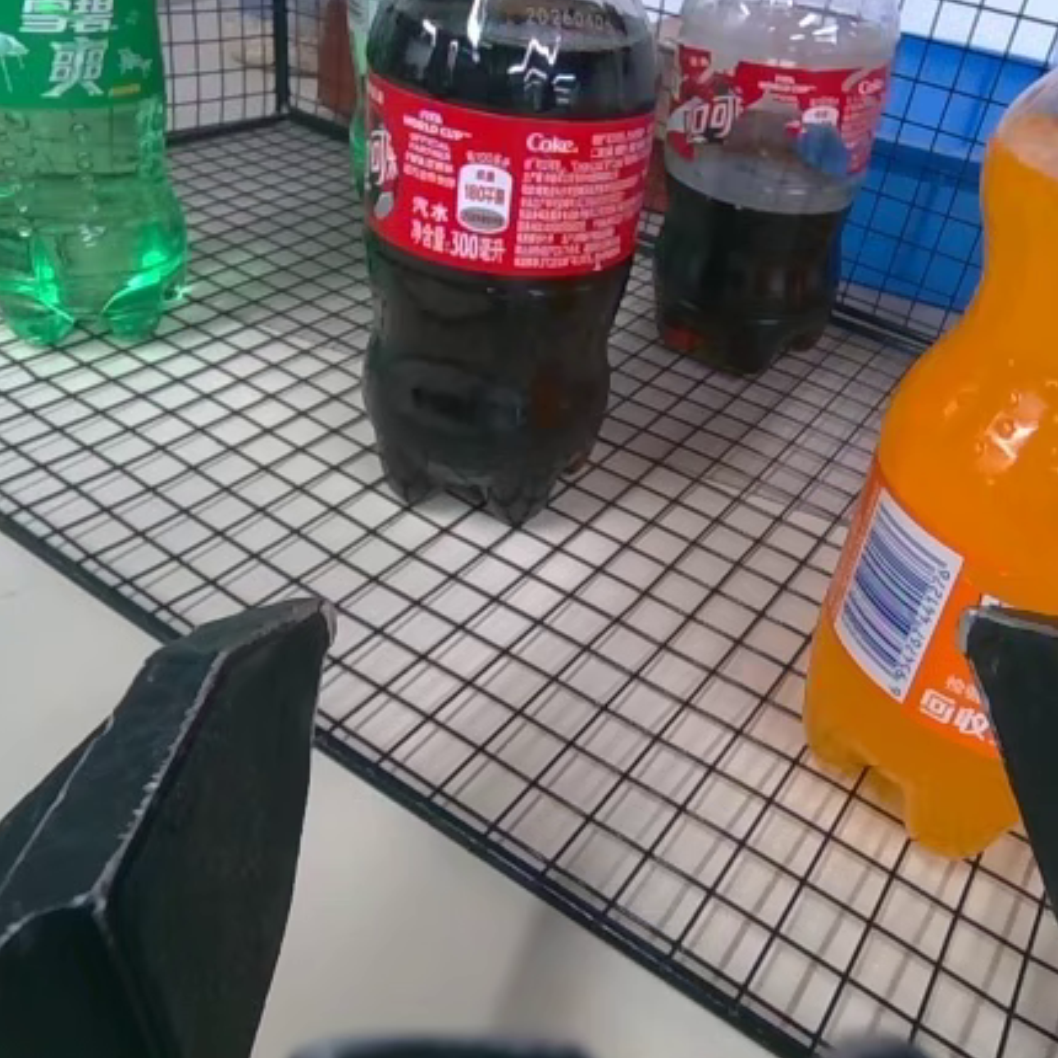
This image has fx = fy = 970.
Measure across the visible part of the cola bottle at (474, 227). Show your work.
True span ≈ 6.0 cm
Edge pixels: (367, 226), (635, 231)
Apparent span = sqrt((635 - 367)^2 + (231 - 226)^2) = 268 px
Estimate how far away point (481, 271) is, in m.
0.21
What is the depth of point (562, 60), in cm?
19.1
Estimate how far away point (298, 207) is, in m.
0.40
